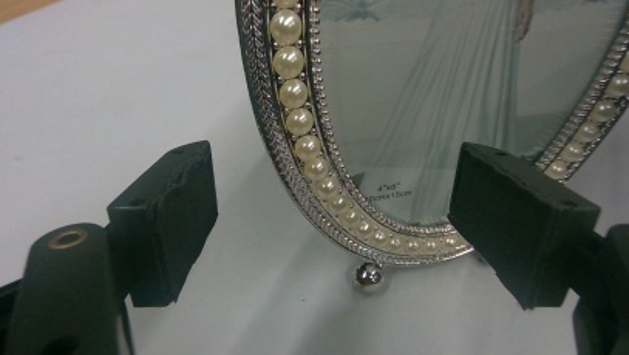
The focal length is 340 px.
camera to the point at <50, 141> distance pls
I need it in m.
about 0.171 m
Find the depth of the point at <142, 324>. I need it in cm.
about 12.0 cm
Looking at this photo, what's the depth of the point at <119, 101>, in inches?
about 7.6 in
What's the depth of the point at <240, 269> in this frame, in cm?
about 13.6 cm
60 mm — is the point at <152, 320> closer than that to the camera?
nope
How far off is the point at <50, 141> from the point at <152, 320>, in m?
about 0.117 m
